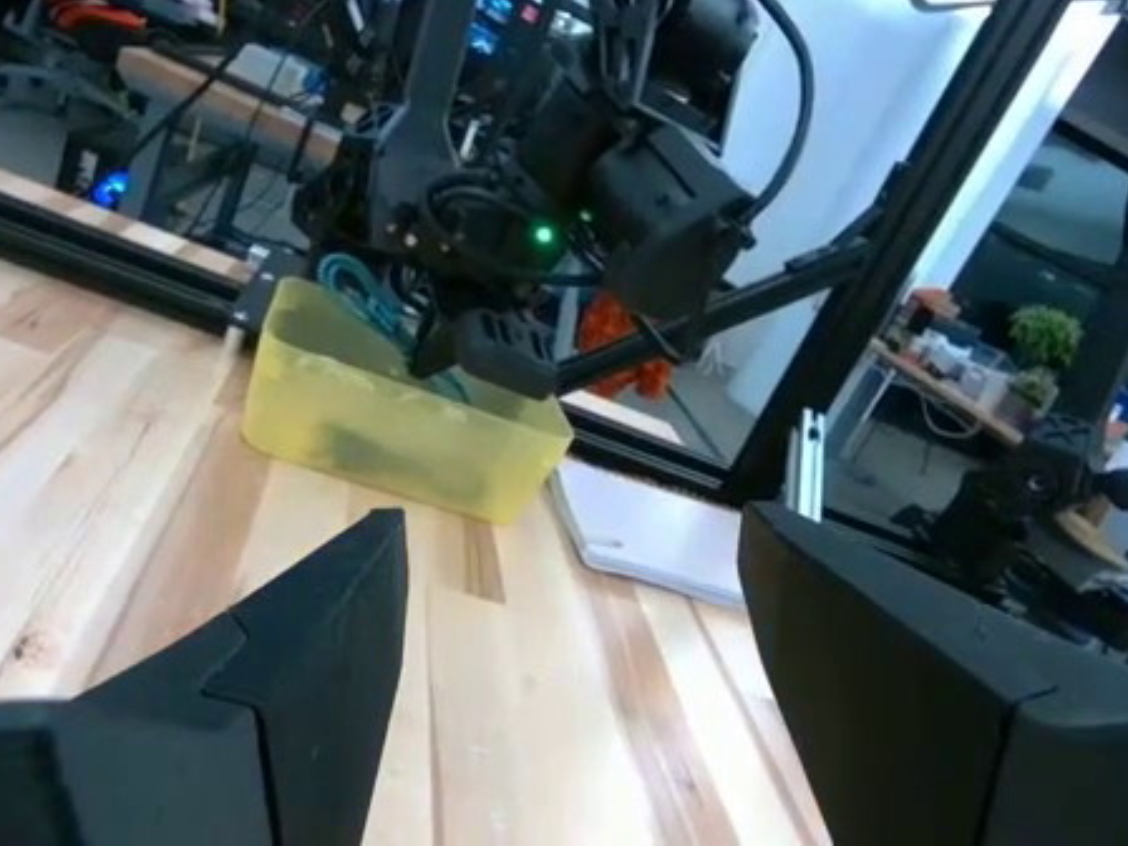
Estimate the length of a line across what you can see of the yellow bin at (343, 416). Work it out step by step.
Physical size ≈ 17.1 cm
Opposite edges: (257, 352), (538, 488)
Apparent size = √((538 - 257)² + (488 - 352)²) = 312 px
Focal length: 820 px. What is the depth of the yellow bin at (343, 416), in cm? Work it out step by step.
Distance = focal length · physical size / apparent size = 820 · 17.1 / 312 = 44.9 cm
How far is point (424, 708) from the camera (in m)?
0.318
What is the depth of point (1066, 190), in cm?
458.3
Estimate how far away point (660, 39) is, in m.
0.370
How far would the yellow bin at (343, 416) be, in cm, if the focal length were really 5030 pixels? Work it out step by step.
Distance = focal length · physical size / apparent size = 5030 · 17.1 / 312 = 275.7 cm
